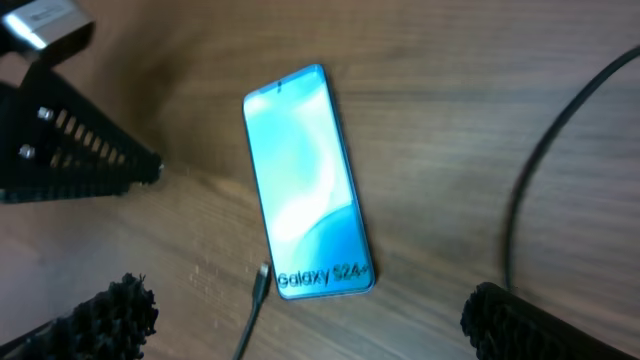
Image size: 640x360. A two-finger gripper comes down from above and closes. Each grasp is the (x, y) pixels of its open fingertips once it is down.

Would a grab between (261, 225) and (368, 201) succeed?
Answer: Yes

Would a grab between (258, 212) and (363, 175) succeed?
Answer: Yes

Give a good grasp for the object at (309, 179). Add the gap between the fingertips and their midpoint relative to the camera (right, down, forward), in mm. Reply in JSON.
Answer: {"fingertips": [[255, 199], [362, 169]], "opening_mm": 90, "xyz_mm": [-9, 5, 239]}

